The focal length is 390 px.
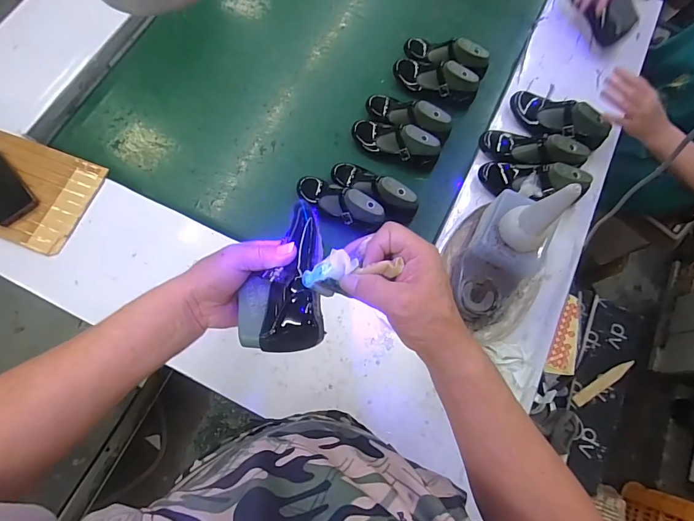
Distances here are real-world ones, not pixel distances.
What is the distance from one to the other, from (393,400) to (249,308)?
391 mm

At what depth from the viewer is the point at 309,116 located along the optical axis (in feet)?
2.941

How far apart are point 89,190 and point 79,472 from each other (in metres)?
0.815

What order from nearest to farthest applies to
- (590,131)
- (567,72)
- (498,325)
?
(498,325)
(590,131)
(567,72)

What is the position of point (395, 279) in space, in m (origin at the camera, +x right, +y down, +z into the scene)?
(0.042, 0.016, 0.343)

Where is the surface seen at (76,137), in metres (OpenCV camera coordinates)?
(-0.601, -0.273, 0.869)

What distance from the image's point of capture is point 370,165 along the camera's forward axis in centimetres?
86.4

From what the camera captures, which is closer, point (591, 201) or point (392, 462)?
point (392, 462)

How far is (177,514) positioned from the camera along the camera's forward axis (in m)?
0.229

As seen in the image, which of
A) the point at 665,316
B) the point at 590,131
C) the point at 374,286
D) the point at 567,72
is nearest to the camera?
the point at 374,286

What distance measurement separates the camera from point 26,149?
2.601 feet

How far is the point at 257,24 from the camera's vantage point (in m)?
0.982

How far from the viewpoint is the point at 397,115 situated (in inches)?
33.31

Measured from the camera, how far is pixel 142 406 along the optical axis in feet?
4.186

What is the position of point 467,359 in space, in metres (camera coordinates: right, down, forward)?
(0.101, 0.083, 0.329)

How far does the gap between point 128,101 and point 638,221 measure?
4.429ft

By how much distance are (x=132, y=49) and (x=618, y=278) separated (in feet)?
6.038

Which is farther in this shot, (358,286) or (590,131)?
(590,131)

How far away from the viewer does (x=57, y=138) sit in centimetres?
86.0

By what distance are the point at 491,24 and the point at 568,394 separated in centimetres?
90.7

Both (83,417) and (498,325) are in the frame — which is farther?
(498,325)

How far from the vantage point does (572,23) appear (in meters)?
0.897

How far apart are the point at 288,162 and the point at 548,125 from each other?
54.1 cm
